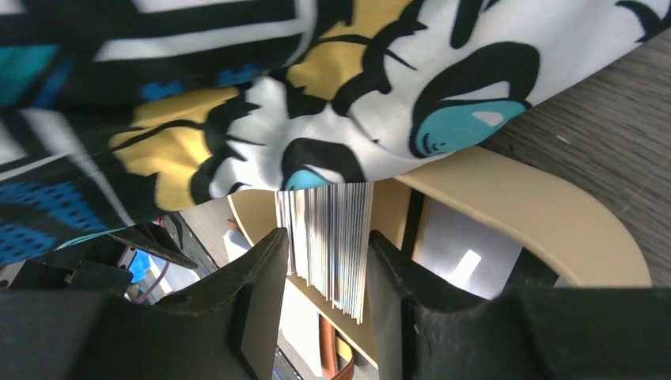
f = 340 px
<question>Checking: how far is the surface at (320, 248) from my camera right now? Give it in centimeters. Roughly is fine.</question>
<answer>16 cm, roughly.</answer>
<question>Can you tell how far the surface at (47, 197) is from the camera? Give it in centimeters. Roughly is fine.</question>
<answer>I'd estimate 8 cm.</answer>
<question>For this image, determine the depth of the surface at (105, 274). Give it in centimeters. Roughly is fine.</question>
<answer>About 31 cm.</answer>
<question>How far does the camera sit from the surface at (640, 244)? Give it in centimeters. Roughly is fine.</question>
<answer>That's 10 cm.</answer>
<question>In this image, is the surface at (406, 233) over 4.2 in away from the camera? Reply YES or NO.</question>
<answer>YES.</answer>
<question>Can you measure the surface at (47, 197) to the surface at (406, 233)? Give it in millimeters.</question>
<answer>Just about 121 mm.</answer>
